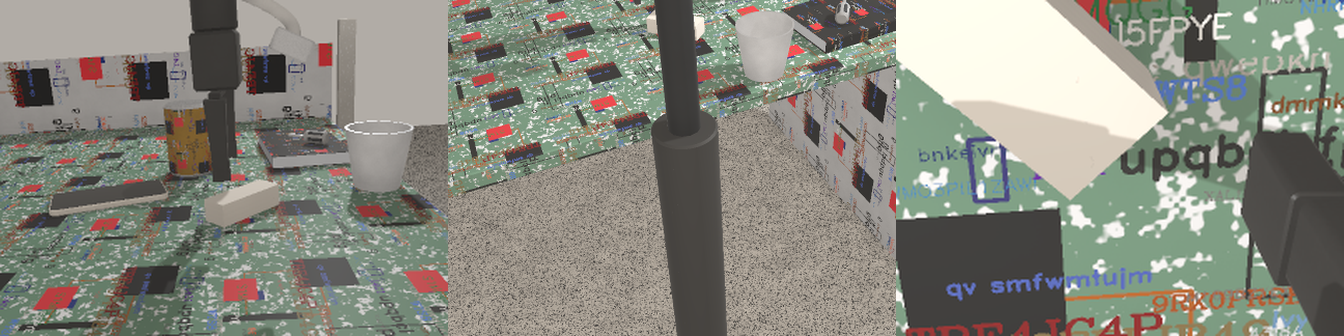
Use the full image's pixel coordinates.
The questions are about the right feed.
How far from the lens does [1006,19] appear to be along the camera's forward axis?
15.5 cm

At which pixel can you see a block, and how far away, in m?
(959,3), 0.152 m

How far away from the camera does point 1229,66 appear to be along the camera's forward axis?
19.7cm

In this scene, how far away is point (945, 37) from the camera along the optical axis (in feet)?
0.51

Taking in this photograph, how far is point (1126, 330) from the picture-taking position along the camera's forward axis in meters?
0.24

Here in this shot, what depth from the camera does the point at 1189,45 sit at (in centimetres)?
19.2

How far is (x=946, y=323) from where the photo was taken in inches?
8.94
